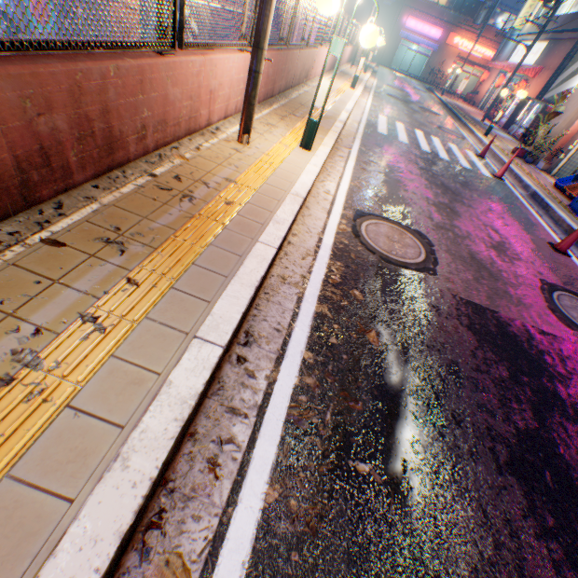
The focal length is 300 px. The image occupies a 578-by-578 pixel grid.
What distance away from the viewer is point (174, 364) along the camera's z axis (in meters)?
1.92

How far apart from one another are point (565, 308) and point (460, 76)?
50.9m

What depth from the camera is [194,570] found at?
1426 mm

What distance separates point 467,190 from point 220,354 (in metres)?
8.29

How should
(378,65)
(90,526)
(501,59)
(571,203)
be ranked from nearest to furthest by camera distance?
(90,526), (571,203), (501,59), (378,65)

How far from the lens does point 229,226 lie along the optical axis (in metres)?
3.21

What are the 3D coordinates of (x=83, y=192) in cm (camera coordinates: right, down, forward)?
(-195, -92, 286)

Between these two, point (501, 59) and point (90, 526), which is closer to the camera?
point (90, 526)

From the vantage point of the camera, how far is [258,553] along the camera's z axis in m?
1.54

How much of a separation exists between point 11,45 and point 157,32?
1907 mm

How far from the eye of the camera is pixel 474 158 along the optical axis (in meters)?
11.4

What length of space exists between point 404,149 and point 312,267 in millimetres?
7576

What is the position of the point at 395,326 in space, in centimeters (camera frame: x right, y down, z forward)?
(113, 40, 314)

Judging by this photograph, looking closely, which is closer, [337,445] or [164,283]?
[337,445]

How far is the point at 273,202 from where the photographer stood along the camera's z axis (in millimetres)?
3862

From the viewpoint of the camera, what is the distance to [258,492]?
5.69 feet

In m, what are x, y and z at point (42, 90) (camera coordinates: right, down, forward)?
(-1.82, -1.46, 2.22)

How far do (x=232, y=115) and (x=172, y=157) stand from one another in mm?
2450

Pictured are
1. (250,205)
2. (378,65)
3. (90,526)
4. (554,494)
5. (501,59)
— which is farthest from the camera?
(378,65)

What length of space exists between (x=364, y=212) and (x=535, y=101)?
2137 centimetres

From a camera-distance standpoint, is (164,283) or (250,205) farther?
(250,205)

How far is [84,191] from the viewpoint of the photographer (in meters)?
2.87

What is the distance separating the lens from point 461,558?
179 centimetres
